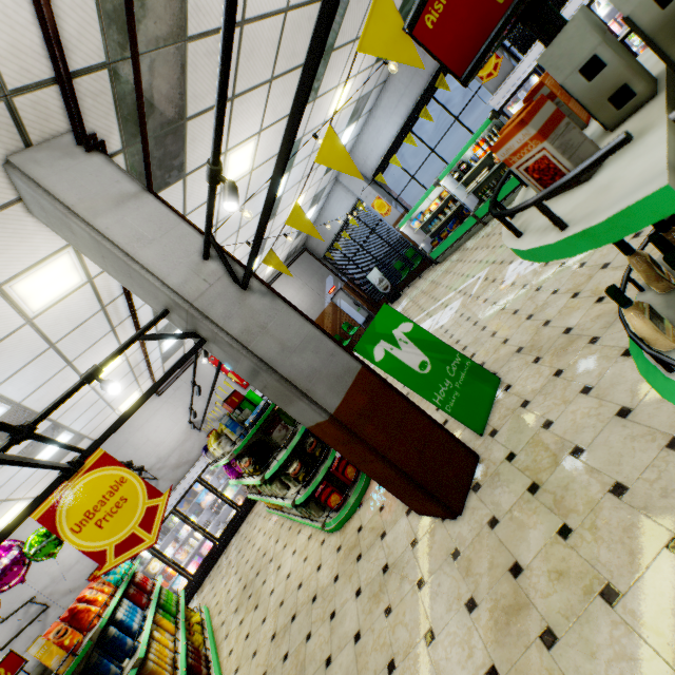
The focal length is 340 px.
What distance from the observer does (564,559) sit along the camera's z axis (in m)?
2.17

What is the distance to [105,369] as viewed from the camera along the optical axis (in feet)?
23.6

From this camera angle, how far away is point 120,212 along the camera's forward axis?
296cm

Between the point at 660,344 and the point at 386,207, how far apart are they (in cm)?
1254

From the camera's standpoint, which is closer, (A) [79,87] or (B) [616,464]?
(B) [616,464]

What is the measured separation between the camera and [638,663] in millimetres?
1601

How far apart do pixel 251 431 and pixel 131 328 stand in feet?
12.8

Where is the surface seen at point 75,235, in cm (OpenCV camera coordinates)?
(-238, -92, 306)

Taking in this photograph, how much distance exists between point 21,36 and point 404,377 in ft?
13.6

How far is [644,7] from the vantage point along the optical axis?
0.71 meters

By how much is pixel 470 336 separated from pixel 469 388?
199 cm

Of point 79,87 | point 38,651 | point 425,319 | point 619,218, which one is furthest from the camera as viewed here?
point 425,319

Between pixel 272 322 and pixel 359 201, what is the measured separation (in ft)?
36.5

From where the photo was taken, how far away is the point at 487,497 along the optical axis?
10.0ft

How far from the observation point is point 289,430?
16.8ft

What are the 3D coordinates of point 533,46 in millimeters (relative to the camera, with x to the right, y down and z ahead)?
(4071, -6047, 7023)

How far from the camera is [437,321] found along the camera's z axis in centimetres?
789

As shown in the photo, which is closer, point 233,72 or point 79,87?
point 79,87

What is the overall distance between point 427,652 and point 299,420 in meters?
2.08

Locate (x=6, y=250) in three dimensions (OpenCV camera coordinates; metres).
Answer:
(-3.27, -0.86, 3.34)

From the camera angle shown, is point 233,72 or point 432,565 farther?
point 233,72

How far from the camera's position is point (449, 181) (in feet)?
35.2

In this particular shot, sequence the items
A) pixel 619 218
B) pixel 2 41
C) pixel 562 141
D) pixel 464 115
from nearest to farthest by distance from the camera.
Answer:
pixel 619 218
pixel 562 141
pixel 2 41
pixel 464 115
